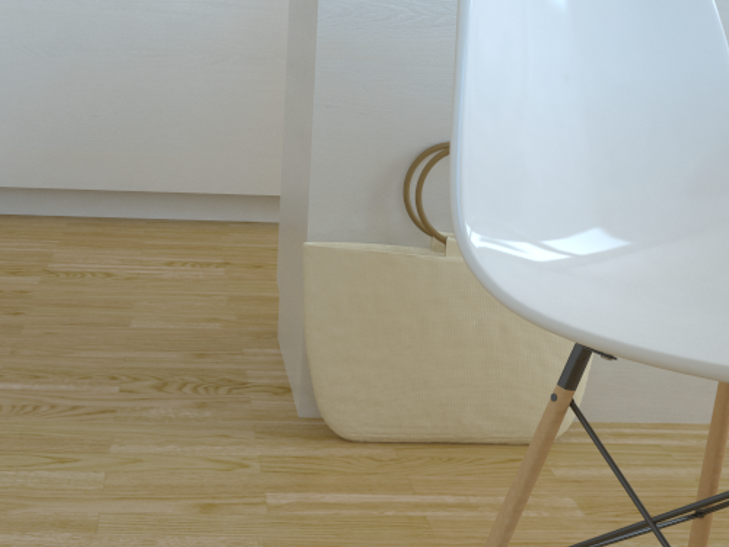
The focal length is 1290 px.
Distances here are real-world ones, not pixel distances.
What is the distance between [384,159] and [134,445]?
2.03ft

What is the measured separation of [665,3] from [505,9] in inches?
8.9

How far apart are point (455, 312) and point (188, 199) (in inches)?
82.3

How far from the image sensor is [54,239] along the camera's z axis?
362 centimetres

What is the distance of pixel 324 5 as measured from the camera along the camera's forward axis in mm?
2099

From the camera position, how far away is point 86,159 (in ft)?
12.7

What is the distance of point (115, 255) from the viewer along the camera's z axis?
3.45 metres

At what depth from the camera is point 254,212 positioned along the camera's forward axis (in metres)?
4.07

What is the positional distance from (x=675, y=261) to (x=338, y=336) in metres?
0.89

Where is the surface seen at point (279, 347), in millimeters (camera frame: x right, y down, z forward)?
(-176, 151, 2666)

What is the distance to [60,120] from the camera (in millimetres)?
3836

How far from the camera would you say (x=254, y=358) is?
2.58 m

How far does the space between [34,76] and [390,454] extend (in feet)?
7.12

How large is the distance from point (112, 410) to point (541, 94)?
48.7 inches

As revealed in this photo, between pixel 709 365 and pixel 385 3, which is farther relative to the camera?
pixel 385 3

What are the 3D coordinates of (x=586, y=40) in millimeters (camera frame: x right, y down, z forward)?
(218, -229, 1262)

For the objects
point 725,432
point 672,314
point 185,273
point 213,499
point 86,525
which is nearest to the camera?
point 672,314

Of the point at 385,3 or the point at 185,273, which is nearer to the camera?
the point at 385,3

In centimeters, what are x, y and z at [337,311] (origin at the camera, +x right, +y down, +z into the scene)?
(-4, 6, 208)

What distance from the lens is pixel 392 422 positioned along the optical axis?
213 centimetres

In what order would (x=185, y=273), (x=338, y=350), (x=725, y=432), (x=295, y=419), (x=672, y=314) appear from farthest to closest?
1. (x=185, y=273)
2. (x=295, y=419)
3. (x=338, y=350)
4. (x=725, y=432)
5. (x=672, y=314)

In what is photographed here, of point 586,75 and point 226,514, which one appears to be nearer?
point 586,75

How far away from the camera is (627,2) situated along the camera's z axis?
51.0 inches
